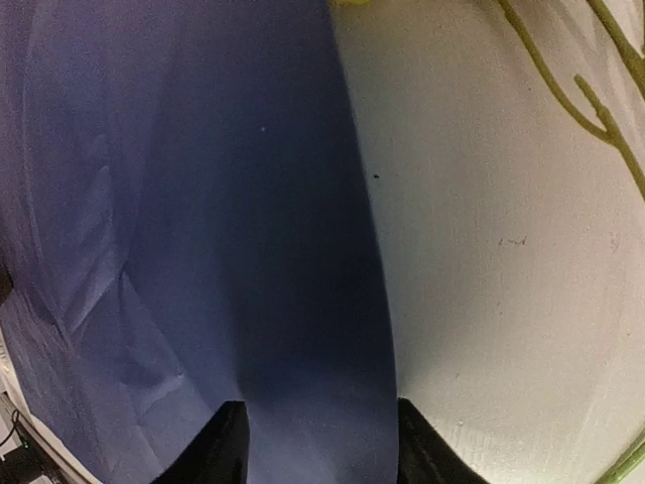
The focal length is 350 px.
Question: Estimate the camera's range to the surface at column 499, row 389. In millimeters, please. Roughly is fine. Leave out the unit.
Answer: 85

Question: Estimate the camera's range to the surface at column 390, row 50. In millimeters, please. Roughly is fine. Leave out the unit.
Answer: 81

Question: Estimate the camera's range to the surface at column 72, row 420. In millimeters, please. Roughly is fine. Leave out the unit.
Answer: 243

Question: Estimate the camera's range to the surface at column 575, row 432. In millimeters, please. Roughly is fine. Leave out the unit.
Answer: 75

Question: Estimate the camera's range to the surface at column 505, row 116. In millimeters, please. Roughly is fine. Leave out the unit.
Answer: 73

Question: Estimate the camera's range to the surface at column 483, row 418. In millimeters, please. Roughly is fine. Leave out the unit.
Answer: 89

Question: Not the pixel distance, the real one: how far is the surface at column 575, row 432 from the surface at column 211, row 222? In millimeters, please. Roughly is fine. Leave out the unit.
Answer: 140

